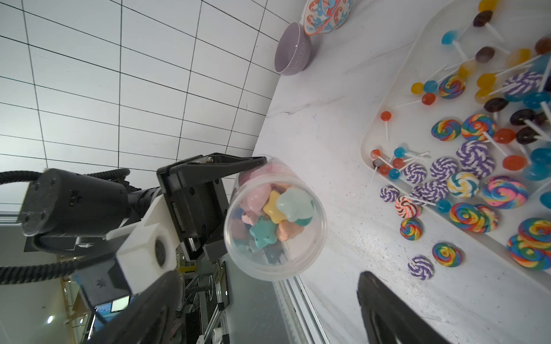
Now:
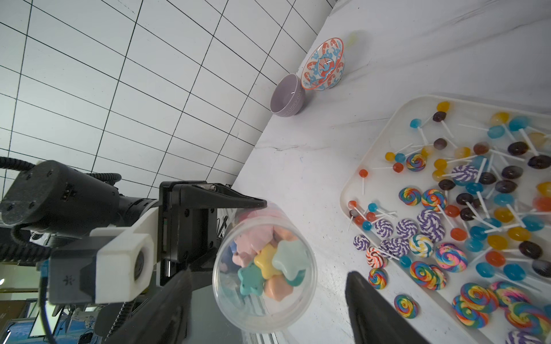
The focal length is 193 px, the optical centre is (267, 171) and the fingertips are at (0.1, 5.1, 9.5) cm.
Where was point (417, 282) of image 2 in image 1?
[460, 227]
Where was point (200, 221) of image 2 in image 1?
[208, 195]
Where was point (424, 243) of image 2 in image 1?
[466, 181]
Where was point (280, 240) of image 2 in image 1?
[284, 191]
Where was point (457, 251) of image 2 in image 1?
[513, 183]
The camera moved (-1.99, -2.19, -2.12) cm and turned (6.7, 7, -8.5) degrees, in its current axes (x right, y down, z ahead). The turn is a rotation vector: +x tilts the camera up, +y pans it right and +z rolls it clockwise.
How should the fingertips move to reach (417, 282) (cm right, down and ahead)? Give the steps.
In image 1: (460, 227)
Lens distortion: small, but non-square pixels can throw off triangulation
Estimated depth ≈ 24.5 cm
Right of the camera ≈ 19.2 cm
Down from the camera ≈ 13.2 cm
From the fingertips = (right, down, depth) - fingertips = (19.2, 13.2, 24.5) - (0.1, 5.1, 9.5) = (19.1, 8.1, 15.0) cm
Between the fingers? no
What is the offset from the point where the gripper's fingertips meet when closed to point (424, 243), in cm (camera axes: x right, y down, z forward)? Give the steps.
In image 1: (466, 181)
Lens distortion: small, but non-square pixels can throw off triangulation
Estimated depth ≈ 25.3 cm
Right of the camera ≈ 20.6 cm
Down from the camera ≈ 8.8 cm
From the fingertips = (right, down, depth) - fingertips = (20.6, 8.8, 25.3) - (0.1, 5.1, 9.5) = (20.5, 3.7, 15.8) cm
Between the fingers? no
